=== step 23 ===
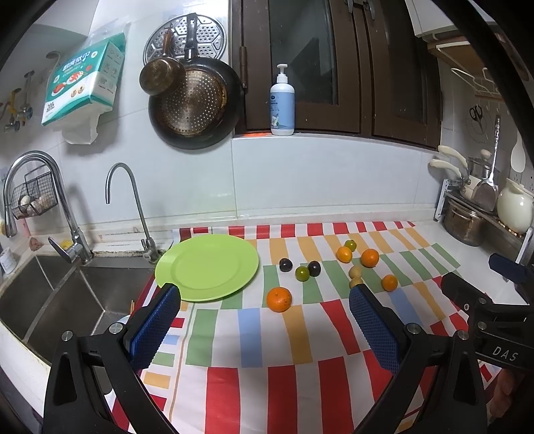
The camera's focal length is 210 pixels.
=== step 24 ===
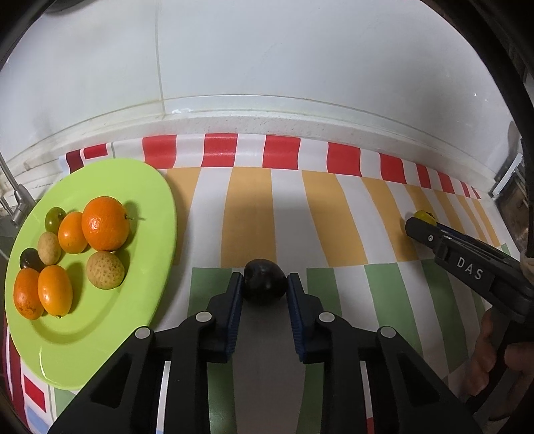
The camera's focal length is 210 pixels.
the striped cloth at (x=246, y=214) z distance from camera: 164 mm
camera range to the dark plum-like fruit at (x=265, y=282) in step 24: 107 mm
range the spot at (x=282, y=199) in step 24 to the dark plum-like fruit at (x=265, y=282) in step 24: 90 mm
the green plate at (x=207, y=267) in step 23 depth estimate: 416 mm
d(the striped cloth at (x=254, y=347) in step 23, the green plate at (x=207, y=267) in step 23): 210 mm
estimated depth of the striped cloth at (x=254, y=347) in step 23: 256 mm
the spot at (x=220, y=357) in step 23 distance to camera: 238 mm
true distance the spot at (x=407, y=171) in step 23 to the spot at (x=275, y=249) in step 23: 481 mm
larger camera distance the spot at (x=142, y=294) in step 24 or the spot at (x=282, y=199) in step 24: The spot at (x=282, y=199) in step 24
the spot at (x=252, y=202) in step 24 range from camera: 173 mm
